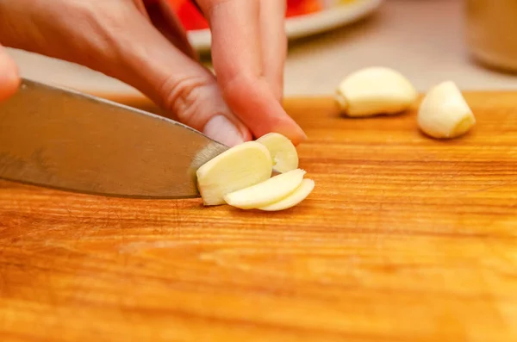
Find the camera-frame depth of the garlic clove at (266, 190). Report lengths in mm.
271
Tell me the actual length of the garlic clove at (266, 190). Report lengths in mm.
25
